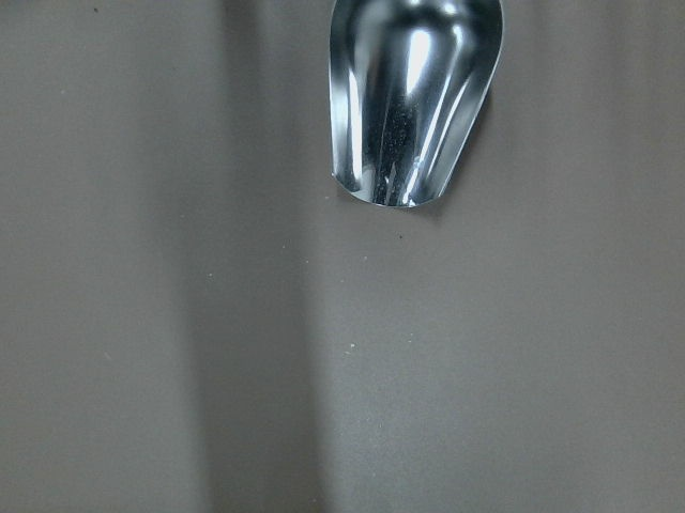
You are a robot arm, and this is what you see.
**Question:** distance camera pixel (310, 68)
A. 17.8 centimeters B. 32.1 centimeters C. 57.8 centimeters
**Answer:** B. 32.1 centimeters

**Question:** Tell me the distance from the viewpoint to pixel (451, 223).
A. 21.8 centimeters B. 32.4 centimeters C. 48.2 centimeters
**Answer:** B. 32.4 centimeters

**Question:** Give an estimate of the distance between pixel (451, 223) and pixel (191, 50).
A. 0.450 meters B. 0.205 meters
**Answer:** B. 0.205 meters

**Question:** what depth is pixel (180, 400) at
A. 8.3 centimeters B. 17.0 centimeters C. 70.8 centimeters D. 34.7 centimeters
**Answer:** D. 34.7 centimeters

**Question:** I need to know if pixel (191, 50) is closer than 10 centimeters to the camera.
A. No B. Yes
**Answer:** A. No

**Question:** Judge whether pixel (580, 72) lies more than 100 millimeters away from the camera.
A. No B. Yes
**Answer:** B. Yes

